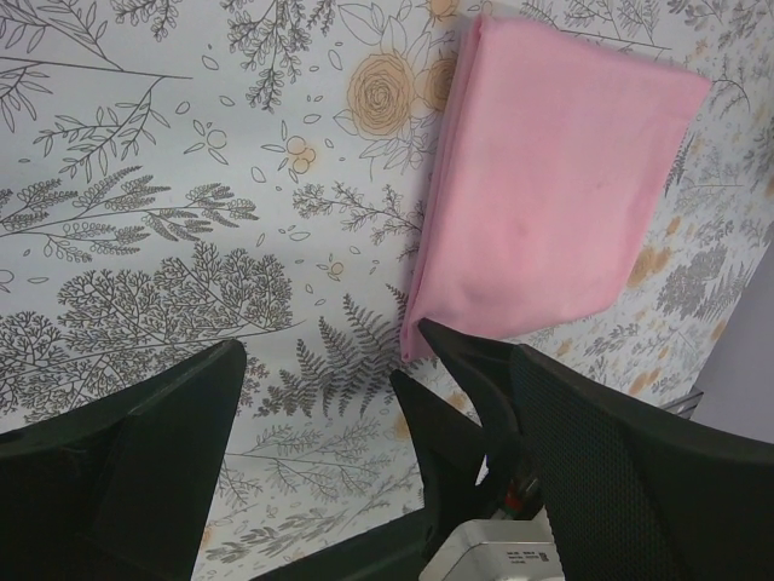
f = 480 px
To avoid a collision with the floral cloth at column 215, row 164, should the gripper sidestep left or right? right
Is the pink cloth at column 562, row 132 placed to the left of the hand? no
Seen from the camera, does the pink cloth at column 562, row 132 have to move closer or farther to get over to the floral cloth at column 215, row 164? closer
